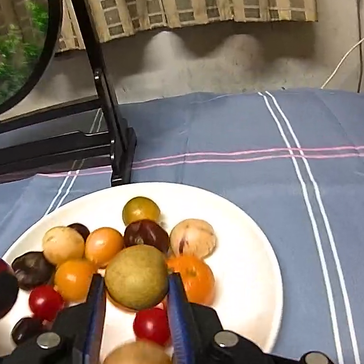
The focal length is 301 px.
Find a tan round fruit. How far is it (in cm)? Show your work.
Pixel: (136, 278)
Opposite edges: (105, 285), (169, 271)
Apparent size = √((169 - 105)² + (285 - 271)²) = 66 px
Physical size ≈ 2.5 cm
Depth = focal length · physical size / apparent size = 301 · 2.5 / 66 = 11.4 cm
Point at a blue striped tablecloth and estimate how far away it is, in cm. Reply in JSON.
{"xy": [363, 205], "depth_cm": 23.9}
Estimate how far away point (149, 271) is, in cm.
11.1
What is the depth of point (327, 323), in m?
0.181
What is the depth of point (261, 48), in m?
0.804
